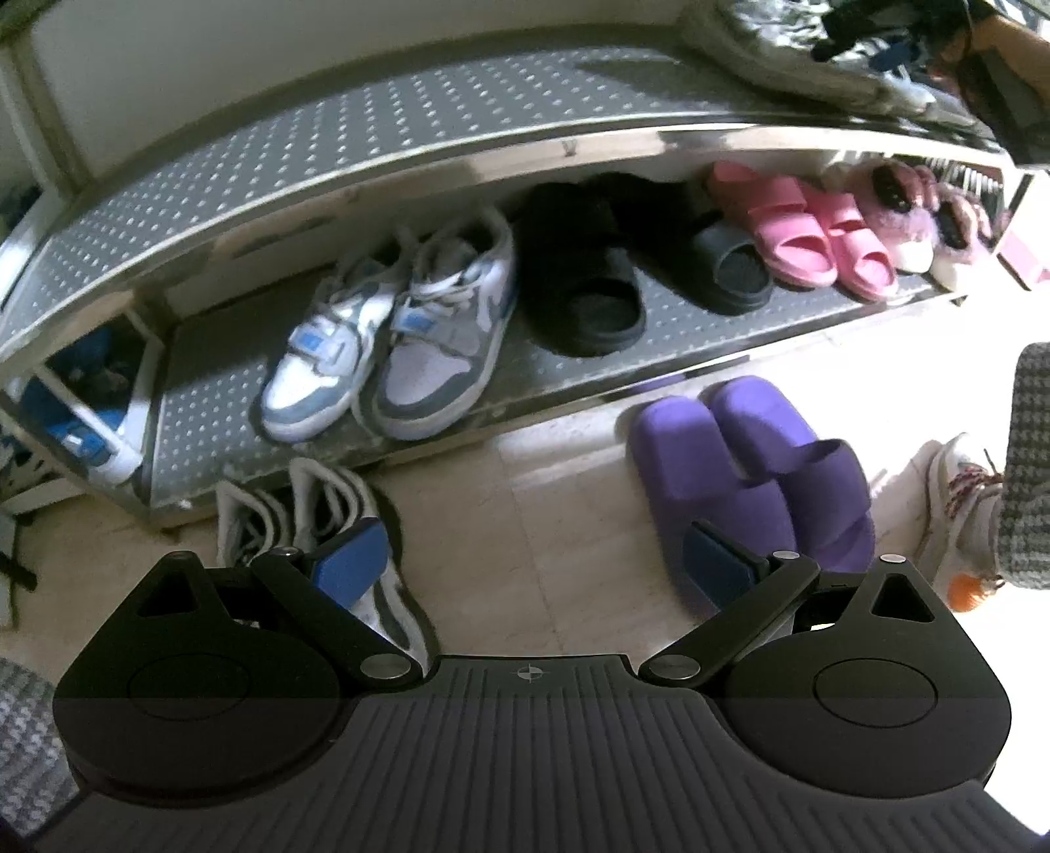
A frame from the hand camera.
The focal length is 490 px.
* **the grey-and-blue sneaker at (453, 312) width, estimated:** 103 mm.
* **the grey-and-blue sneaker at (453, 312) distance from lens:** 422 mm.
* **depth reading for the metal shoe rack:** 211 mm.
